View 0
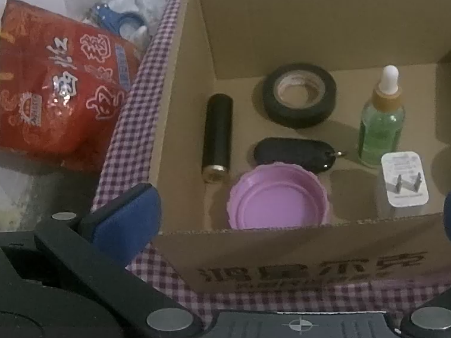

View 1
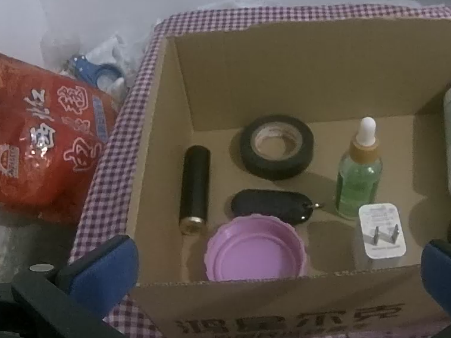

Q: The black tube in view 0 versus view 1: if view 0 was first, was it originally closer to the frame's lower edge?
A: No
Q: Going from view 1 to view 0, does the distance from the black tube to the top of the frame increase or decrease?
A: Decrease
